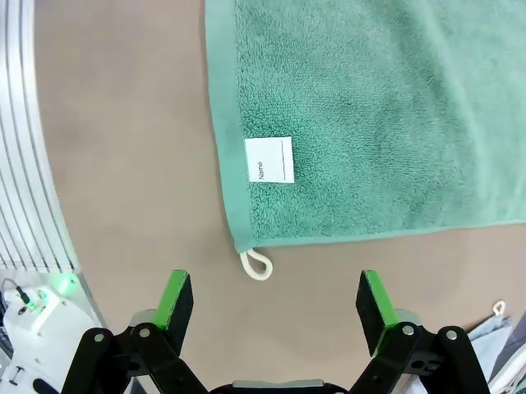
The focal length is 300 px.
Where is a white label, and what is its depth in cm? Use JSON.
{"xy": [269, 158], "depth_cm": 19.8}
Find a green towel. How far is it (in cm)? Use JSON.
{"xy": [370, 98], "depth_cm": 18.3}
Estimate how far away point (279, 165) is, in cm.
20.0
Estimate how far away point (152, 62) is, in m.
0.166
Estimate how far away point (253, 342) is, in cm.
28.1
